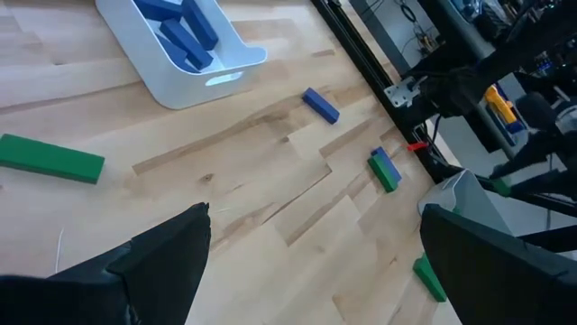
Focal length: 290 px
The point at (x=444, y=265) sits 3.6 inches from the camera.
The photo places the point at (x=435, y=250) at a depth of 3.7 inches.
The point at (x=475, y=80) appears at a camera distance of 22.0 inches.
